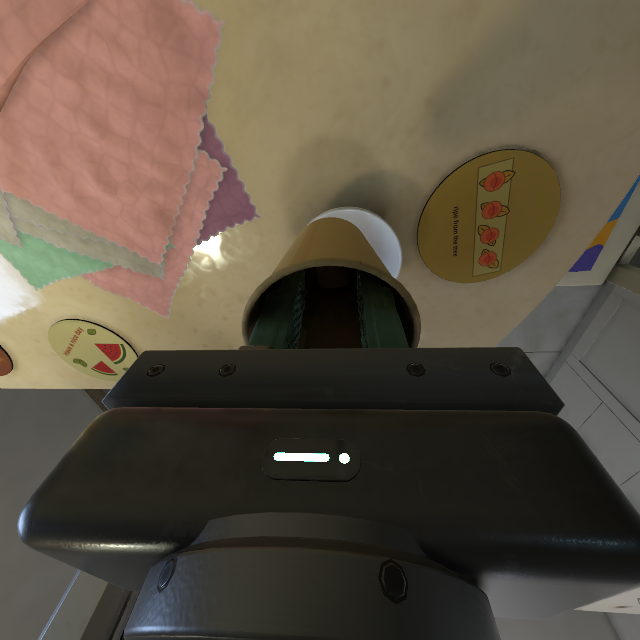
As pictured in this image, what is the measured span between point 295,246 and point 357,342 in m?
0.07

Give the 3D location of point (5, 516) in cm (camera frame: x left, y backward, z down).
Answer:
(151.3, -130.8, 94.5)

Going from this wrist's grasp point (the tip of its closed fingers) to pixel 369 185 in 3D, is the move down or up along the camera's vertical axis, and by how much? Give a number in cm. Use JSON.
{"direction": "up", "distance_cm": 13.1}

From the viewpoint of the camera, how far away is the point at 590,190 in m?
0.30

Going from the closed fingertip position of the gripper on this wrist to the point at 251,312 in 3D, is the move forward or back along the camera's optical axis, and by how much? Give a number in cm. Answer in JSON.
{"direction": "back", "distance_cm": 4.8}

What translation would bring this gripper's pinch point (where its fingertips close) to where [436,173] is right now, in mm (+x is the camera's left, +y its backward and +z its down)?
(-123, -141, -139)

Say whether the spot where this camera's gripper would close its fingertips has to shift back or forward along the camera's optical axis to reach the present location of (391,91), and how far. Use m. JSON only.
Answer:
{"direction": "forward", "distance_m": 0.101}

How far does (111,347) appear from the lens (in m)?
0.49

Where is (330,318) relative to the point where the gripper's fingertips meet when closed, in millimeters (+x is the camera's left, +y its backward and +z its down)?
(0, -17, 24)

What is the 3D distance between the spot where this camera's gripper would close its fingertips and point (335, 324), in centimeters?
3.1

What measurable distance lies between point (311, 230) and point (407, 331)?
7.5 cm

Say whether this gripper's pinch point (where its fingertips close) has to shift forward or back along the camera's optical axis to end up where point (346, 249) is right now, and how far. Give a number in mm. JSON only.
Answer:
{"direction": "back", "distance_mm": 50}

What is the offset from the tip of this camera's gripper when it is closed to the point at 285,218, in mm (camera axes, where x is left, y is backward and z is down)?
(50, -180, -103)

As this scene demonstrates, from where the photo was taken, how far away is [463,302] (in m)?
0.40

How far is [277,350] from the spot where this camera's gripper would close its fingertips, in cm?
9.1

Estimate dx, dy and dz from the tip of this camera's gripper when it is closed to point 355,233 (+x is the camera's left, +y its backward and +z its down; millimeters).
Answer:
(-13, 13, -23)

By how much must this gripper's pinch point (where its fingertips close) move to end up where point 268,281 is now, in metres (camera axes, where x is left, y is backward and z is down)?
(0.026, 0.062, 0.010)

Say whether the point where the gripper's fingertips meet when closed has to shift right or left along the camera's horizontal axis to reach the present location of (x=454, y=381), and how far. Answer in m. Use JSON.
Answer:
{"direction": "right", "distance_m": 0.026}

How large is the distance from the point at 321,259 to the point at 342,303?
3.73 inches

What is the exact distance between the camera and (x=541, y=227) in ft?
1.07
